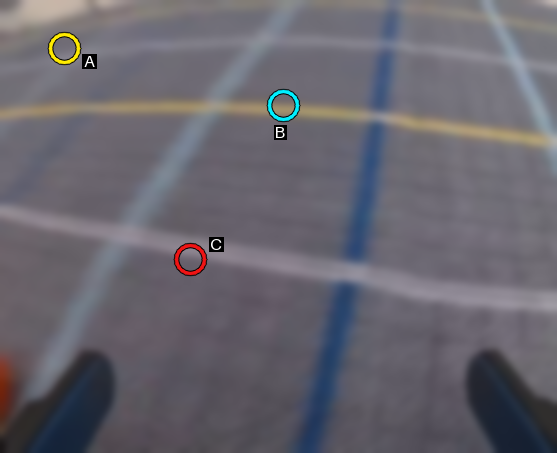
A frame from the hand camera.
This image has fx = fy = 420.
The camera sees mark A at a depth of 42.9 centimetres.
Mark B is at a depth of 25.2 centimetres.
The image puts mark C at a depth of 17.5 centimetres.
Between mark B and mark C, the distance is 12.4 centimetres.
